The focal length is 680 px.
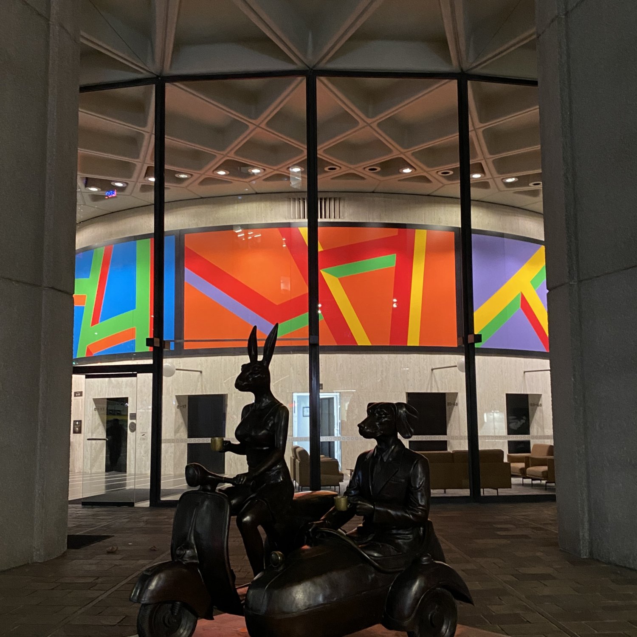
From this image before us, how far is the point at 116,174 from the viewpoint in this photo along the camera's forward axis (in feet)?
34.4

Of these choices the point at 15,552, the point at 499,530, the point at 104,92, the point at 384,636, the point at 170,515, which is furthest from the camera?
the point at 104,92

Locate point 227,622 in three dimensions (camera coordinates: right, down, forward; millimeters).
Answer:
(-518, 1737, 3904)

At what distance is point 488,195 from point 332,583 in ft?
26.7

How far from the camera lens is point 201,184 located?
10.2 metres

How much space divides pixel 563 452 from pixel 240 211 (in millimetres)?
5933

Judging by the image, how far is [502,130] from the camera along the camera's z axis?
33.8ft

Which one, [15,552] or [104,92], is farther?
[104,92]

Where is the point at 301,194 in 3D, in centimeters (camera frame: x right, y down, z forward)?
(-24, -181, 995)

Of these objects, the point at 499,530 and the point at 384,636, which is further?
the point at 499,530

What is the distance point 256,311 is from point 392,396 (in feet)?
7.43

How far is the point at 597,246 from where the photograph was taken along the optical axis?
19.0 ft

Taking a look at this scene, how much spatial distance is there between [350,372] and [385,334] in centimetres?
76

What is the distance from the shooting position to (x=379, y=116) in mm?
10023

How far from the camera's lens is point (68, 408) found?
6.43 m

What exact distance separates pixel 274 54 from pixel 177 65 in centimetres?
142

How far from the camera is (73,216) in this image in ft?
21.7

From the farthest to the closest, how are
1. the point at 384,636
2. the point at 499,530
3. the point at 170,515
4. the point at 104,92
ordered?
the point at 104,92, the point at 170,515, the point at 499,530, the point at 384,636

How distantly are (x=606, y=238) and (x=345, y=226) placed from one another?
478 centimetres

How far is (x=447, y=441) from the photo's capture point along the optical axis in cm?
954

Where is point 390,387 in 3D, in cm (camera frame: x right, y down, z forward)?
(101, 96, 955)

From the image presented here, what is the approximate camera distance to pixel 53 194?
245 inches
